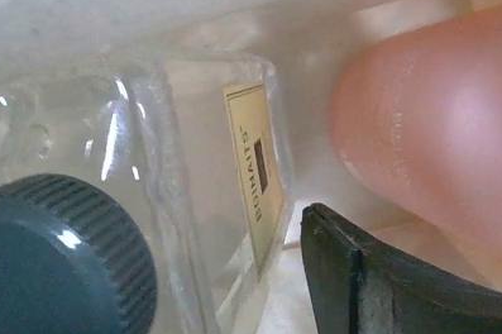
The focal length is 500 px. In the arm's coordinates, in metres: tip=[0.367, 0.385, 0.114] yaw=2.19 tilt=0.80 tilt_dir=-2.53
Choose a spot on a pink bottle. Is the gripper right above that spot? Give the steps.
Pink bottle: pixel (453, 115)
Where the gripper would land: (193, 169)
Gap right in the image ~ 0.071 m
Gap up in the image ~ 0.028 m
Image right, in the arm's axes = (cos(yaw), sin(yaw)) = (cos(2.19), sin(2.19)) = (-0.580, 0.814)
Image up, in the arm's axes = (-sin(yaw), cos(yaw)) = (-0.814, -0.580)
Move = gap right * image right + gap up * image up = 0.071 * (-0.580, 0.814) + 0.028 * (-0.814, -0.580) = (-0.064, 0.042) m
New position = tip + move = (0.367, 0.385) + (-0.064, 0.042) = (0.303, 0.427) m
Length of the move = sqrt((-0.064)**2 + 0.042**2) = 0.077 m
Lined up (within 0.02 m)? 0.077 >= 0.02, so no
